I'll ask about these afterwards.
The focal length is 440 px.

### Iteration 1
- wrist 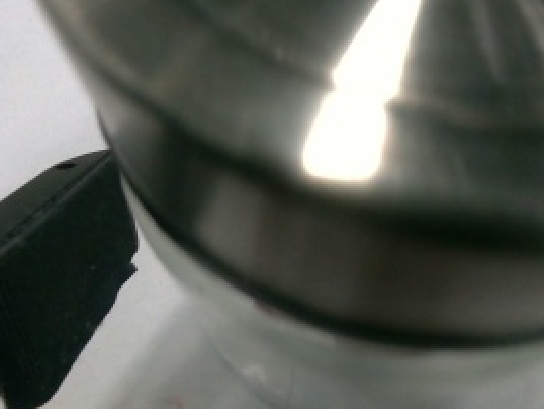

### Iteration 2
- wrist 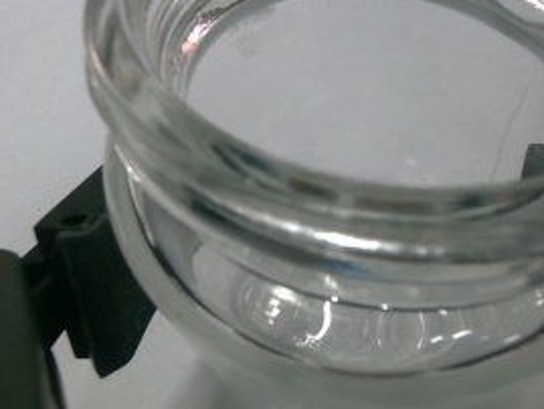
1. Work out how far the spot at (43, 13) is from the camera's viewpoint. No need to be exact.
22 centimetres
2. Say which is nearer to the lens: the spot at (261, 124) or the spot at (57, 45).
the spot at (261, 124)
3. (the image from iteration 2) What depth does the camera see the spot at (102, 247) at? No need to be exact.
8 centimetres
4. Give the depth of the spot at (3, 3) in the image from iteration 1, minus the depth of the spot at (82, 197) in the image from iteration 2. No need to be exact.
11 centimetres
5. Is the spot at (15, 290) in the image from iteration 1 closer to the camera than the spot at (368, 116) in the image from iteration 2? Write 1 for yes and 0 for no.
1
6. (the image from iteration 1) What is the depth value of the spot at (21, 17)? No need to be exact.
19 centimetres
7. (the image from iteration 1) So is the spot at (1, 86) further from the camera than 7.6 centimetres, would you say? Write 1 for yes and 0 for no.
1
